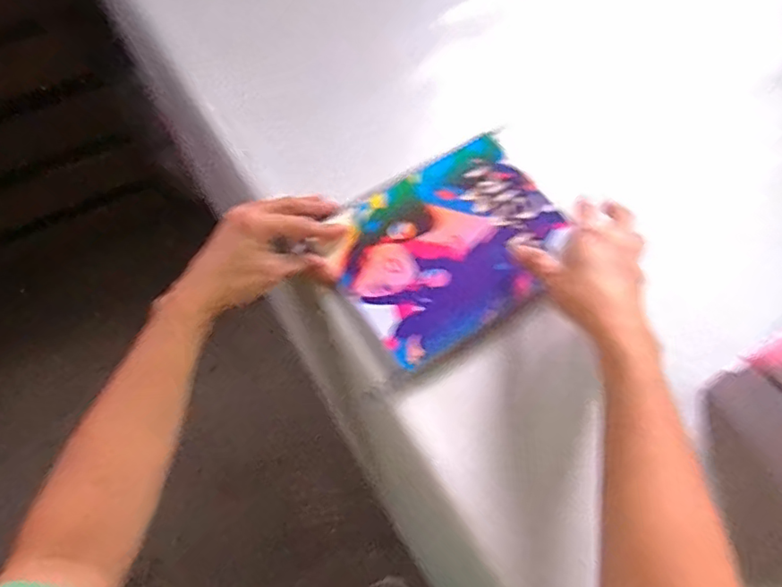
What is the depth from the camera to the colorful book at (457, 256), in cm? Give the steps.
Opposite edges: (350, 306), (538, 187)
Real size across the line of sight ~ 18.6 cm
Size in the image = sqrt((538 - 350)**2 + (306 - 187)**2) = 222 px
Focal length ~ 580 px
Distance from the camera = focal length * real size / size in the image = 580 * 18.6 / 222 = 48.6 cm
